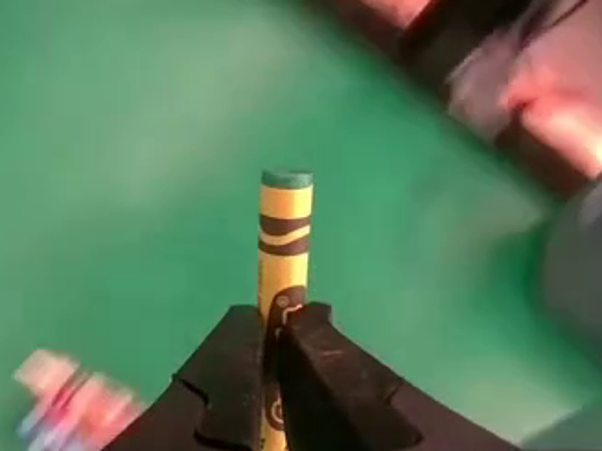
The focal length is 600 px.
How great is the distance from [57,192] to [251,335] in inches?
8.70

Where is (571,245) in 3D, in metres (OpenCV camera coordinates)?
(0.188, 0.015, 0.447)

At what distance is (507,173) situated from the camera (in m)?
0.52

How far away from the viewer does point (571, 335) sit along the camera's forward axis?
17.71 inches

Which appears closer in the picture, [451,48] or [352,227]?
[352,227]

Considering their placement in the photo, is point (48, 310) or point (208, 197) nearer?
point (48, 310)

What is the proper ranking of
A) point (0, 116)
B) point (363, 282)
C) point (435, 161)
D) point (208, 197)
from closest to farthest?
point (0, 116) < point (208, 197) < point (363, 282) < point (435, 161)

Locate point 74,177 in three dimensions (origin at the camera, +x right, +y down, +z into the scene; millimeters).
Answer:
(-113, -24, 289)

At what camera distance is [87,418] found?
229mm

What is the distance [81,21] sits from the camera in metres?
0.35

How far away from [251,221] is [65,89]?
0.411 ft

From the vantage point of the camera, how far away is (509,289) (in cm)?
43.9

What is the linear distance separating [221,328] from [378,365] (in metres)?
0.03

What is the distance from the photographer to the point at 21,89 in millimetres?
297

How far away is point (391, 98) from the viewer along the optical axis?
487 mm

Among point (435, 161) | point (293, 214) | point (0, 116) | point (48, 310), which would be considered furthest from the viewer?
point (435, 161)

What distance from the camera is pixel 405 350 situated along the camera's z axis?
354mm

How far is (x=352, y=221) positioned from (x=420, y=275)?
5.6 centimetres

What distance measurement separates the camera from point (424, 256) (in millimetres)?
407

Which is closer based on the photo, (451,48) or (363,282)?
(363,282)

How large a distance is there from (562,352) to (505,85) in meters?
0.22

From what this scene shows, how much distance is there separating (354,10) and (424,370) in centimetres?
29.4

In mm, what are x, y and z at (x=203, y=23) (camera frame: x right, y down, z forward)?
(-67, -139, 407)
